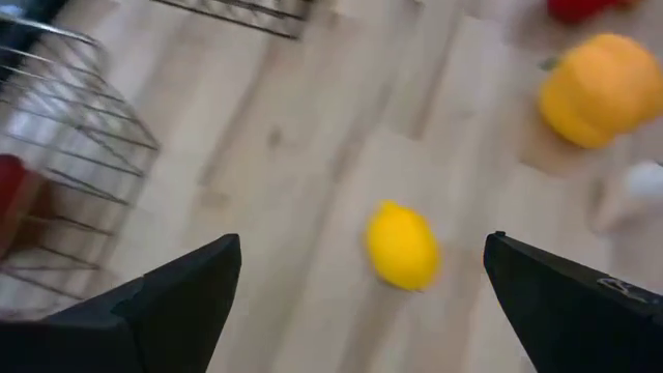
1. Give the vertical distance between the gripper's pointing direction and the yellow lemon located at <404, 253> in the hand-mounted camera view. (in m) Use a full sentence.
In the gripper's frame, the yellow lemon located at <404, 253> sits relative to its pointing line, up or down, at 0.067m down.
2. How far forward along the gripper's axis does the yellow lemon located at <404, 253> sit relative to the gripper's fingertips in m? Use a full sentence.
The approach depth from the fingertips to the yellow lemon located at <404, 253> is about 0.111m.
3. Is the yellow lemon located at <404, 253> found on the right side of the jaws from the camera's view? (Y/N)
Y
